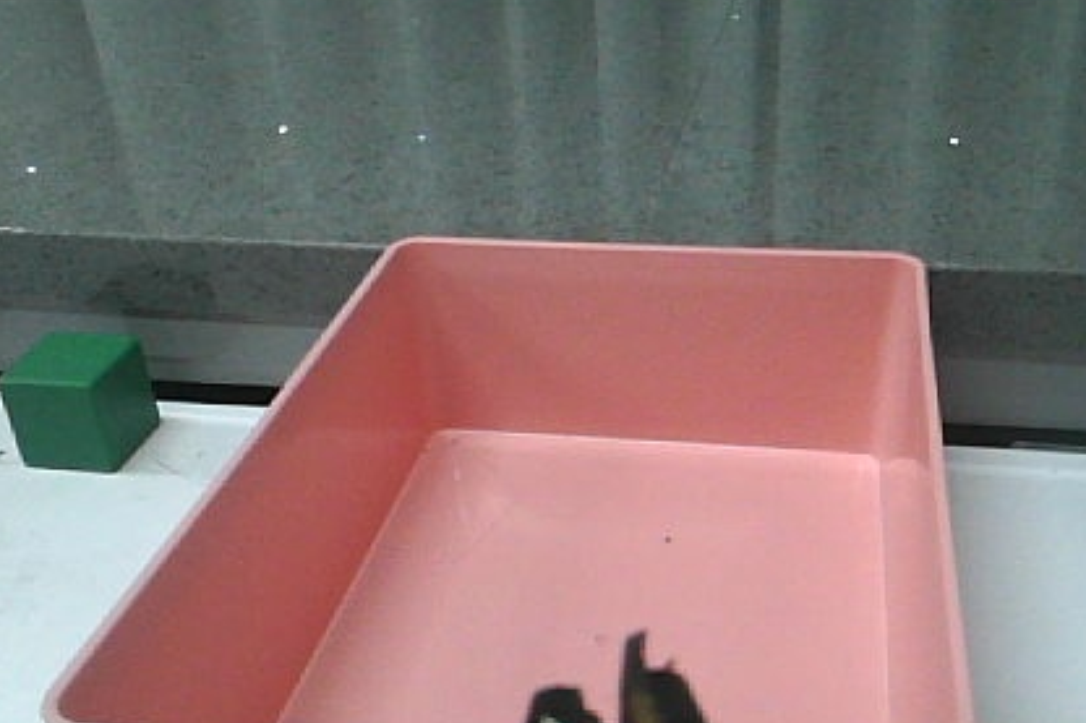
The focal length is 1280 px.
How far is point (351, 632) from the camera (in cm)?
50.4
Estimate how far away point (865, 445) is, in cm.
59.8
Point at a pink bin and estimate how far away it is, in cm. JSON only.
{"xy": [541, 447], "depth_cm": 61.5}
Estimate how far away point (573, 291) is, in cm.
57.9
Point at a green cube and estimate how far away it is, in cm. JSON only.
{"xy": [79, 395], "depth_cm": 59.7}
